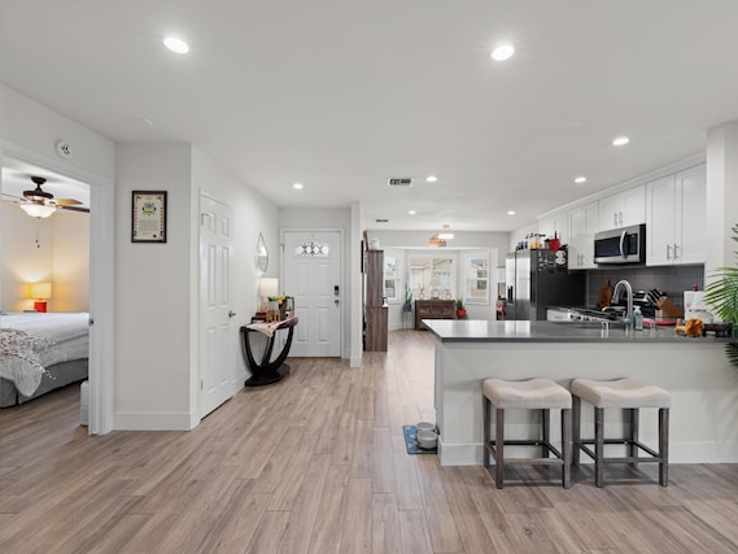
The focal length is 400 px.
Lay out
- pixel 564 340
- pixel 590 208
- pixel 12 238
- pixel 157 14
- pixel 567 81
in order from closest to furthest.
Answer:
pixel 157 14
pixel 567 81
pixel 564 340
pixel 590 208
pixel 12 238

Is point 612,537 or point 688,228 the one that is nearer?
point 612,537

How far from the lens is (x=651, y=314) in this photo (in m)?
4.46

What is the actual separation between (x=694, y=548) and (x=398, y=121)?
2946 millimetres

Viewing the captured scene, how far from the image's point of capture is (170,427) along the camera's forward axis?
11.4ft

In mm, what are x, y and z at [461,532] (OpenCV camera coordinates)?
(475, 1315, 2052)

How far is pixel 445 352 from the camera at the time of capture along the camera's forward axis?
113 inches

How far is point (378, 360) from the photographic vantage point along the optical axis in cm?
644

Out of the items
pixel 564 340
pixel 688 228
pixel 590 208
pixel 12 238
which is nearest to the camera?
pixel 564 340

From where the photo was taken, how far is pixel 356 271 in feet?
19.3

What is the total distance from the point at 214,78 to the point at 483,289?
8614 millimetres

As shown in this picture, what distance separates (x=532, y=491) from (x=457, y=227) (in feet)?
21.7

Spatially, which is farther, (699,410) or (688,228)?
(688,228)

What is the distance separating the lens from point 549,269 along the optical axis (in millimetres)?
5837

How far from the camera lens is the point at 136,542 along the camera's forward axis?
201 centimetres

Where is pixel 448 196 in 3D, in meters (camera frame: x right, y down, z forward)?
(1.07, -1.08, 5.36)

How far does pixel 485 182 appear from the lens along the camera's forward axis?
4.60m

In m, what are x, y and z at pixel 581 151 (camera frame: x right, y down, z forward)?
(1.86, -1.10, 3.46)

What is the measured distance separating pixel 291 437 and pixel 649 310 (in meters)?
4.12

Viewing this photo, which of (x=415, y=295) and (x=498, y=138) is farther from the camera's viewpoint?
(x=415, y=295)

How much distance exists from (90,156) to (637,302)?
5700mm

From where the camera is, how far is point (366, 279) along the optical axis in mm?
7384

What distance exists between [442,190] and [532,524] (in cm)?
373
